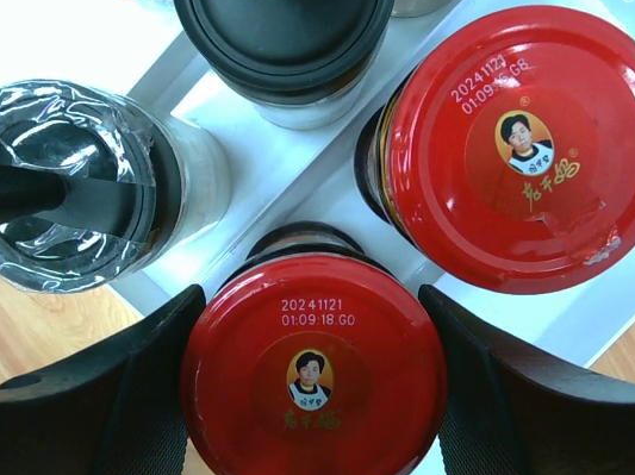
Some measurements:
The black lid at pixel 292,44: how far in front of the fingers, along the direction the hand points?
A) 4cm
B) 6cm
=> A
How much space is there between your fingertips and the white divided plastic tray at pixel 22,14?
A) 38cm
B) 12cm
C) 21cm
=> C
